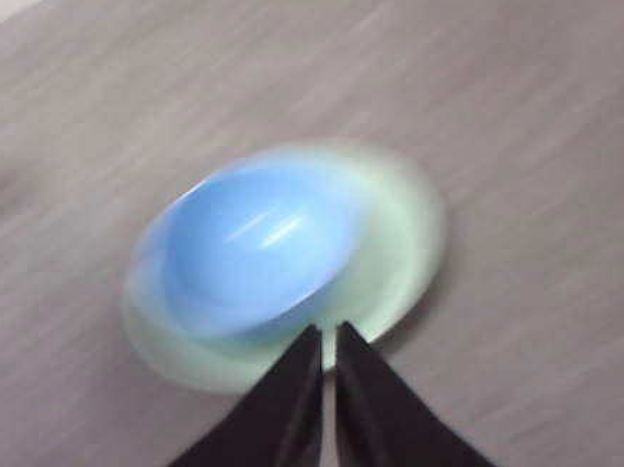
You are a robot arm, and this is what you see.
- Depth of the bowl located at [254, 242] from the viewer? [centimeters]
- 47.4 cm, roughly.
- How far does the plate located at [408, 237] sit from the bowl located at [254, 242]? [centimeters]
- Looks like 11.2 cm.
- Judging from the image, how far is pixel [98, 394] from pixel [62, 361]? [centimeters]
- It comes to 4.1 cm.
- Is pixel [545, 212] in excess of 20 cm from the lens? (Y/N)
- Y
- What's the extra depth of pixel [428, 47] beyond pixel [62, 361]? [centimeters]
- 19.0 cm behind.
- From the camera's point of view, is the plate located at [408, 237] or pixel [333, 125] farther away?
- Pixel [333, 125] lies farther out.
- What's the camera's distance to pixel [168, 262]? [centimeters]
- About 43.4 cm.
